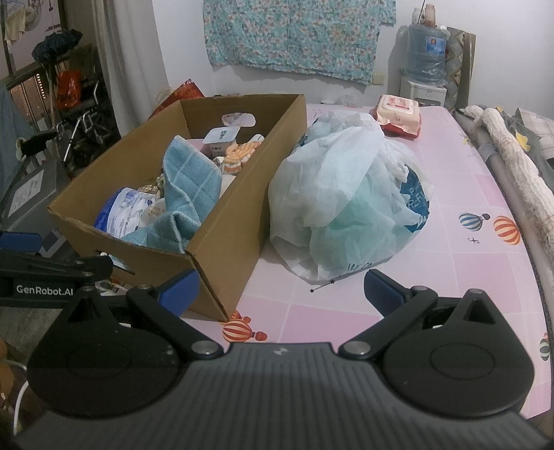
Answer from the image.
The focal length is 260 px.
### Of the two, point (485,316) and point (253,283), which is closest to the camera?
point (485,316)

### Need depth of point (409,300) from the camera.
~78 mm

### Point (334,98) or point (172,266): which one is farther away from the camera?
point (334,98)

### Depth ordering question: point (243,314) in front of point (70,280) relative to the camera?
no

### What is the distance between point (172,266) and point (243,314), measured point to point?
~109 mm

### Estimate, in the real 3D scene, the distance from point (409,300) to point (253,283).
~248 mm

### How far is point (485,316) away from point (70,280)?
~207 mm

